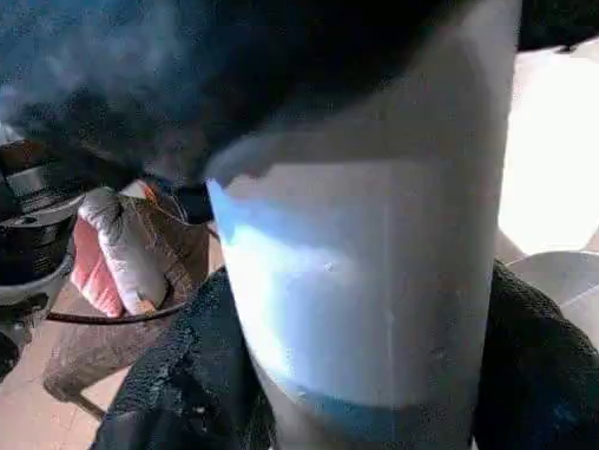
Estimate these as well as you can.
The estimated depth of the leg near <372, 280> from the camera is 5.7 cm.
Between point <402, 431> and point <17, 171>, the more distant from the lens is point <17, 171>.
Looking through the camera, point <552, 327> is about 7.1 cm away.
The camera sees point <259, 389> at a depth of 7.7 cm.
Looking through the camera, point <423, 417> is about 6.8 cm away.
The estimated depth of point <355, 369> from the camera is 6.4 cm.
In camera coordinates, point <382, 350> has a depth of 6.2 cm.
